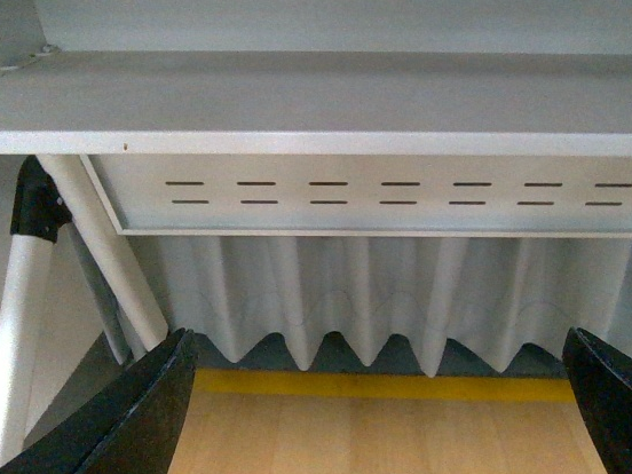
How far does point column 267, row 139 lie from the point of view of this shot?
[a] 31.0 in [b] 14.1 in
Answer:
[b] 14.1 in
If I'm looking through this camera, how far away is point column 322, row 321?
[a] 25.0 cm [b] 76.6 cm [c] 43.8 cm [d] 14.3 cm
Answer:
[b] 76.6 cm
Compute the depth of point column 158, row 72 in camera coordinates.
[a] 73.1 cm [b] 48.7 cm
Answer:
[b] 48.7 cm
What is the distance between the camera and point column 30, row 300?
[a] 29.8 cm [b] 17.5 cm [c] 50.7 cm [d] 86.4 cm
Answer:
[c] 50.7 cm
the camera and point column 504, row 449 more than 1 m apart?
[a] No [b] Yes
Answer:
[a] No
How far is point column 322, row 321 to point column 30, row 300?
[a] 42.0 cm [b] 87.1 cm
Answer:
[a] 42.0 cm
